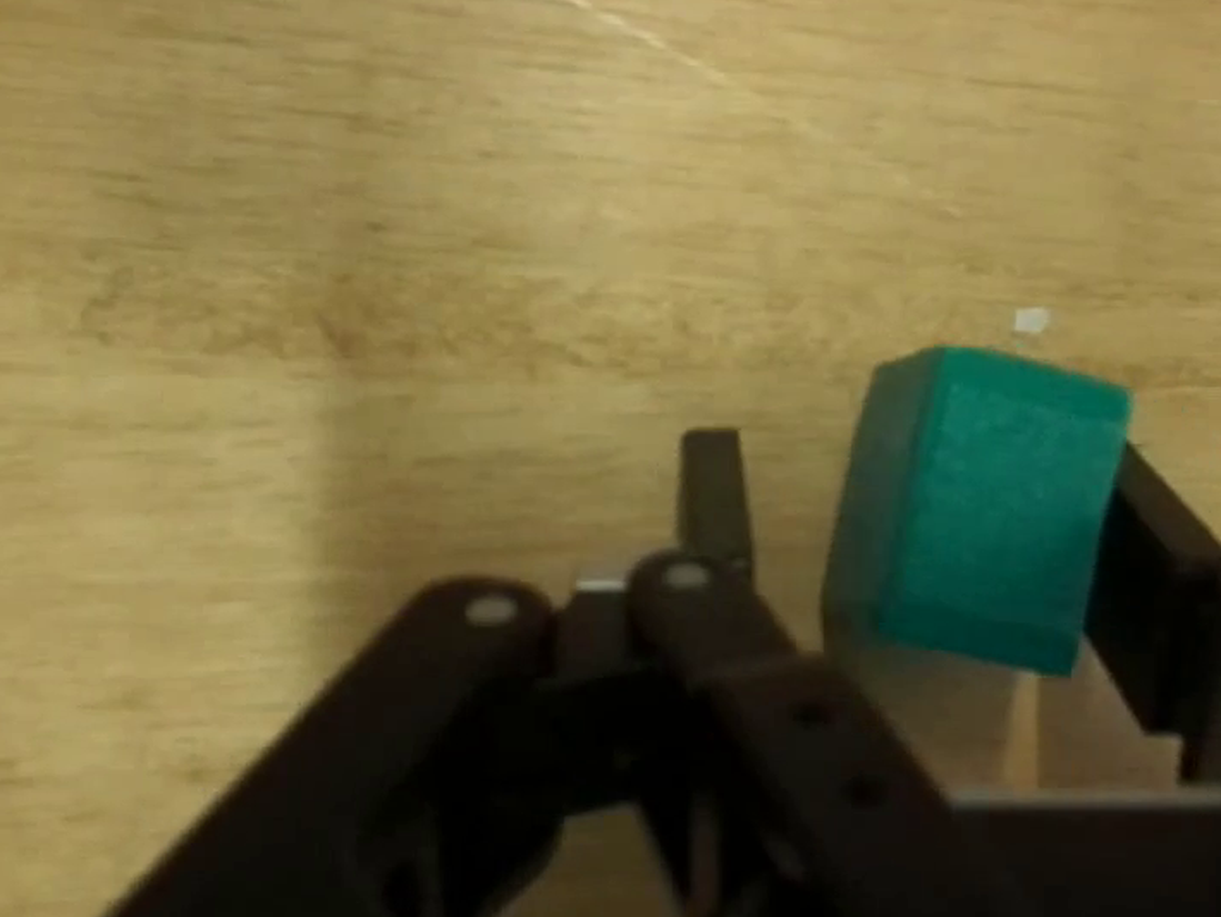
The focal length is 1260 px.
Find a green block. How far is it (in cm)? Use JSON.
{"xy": [996, 430], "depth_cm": 14.3}
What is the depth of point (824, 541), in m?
0.177
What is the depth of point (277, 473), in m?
0.169
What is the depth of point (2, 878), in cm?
16.4
